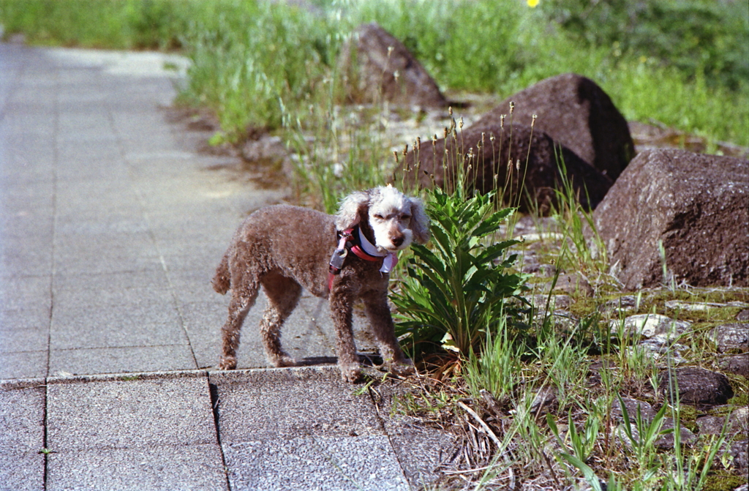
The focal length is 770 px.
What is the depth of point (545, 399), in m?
3.244
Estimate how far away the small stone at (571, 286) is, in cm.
453.5
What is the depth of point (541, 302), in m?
4.293
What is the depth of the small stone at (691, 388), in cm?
333.2
